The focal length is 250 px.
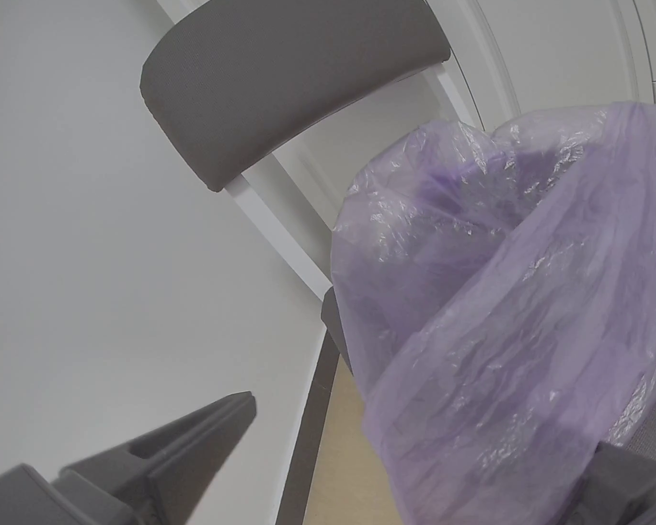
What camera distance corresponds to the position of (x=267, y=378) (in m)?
0.584

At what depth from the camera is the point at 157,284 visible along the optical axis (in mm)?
439

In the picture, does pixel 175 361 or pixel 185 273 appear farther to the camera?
pixel 185 273

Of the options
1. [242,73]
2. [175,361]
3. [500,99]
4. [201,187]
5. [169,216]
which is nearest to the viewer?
[242,73]

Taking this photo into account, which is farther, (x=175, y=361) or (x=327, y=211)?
(x=327, y=211)

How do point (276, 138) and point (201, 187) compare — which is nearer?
point (276, 138)

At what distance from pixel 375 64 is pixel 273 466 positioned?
2.581 feet

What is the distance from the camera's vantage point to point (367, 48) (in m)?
0.238

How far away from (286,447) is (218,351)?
30.6 cm

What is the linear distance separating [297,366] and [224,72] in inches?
26.22

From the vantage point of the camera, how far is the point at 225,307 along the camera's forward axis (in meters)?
0.561

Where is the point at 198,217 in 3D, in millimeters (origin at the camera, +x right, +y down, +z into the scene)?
(-309, -107, 564)

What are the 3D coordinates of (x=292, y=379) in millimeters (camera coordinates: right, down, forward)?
(-104, 314, 638)

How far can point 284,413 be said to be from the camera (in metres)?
0.579

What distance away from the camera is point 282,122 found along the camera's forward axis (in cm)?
23.8

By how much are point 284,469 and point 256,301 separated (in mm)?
437

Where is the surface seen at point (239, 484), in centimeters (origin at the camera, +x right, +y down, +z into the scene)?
(-20.8, 46.8, 40.9)

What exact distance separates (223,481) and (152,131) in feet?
2.556

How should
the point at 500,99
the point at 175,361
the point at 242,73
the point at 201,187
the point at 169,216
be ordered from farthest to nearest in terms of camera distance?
the point at 201,187 → the point at 169,216 → the point at 175,361 → the point at 500,99 → the point at 242,73

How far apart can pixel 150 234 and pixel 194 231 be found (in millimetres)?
108

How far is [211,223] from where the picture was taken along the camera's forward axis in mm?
591

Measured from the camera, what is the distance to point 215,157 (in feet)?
0.767

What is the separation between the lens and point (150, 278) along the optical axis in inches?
16.79
